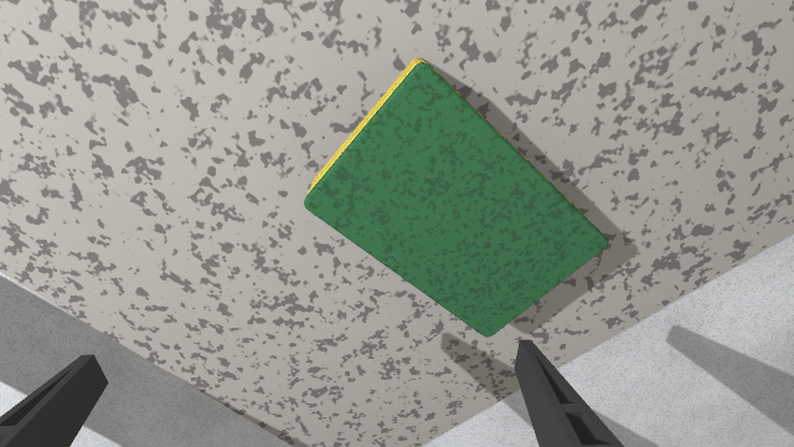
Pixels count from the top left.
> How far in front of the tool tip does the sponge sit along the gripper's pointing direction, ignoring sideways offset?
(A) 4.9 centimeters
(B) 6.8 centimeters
B
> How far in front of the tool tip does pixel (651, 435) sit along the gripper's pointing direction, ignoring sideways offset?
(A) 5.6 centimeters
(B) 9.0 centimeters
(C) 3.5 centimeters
B
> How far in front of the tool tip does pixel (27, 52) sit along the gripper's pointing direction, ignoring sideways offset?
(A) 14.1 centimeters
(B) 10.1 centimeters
B
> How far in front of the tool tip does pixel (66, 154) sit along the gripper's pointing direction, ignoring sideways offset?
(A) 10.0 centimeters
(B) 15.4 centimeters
A
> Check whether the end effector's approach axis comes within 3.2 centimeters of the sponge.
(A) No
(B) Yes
A
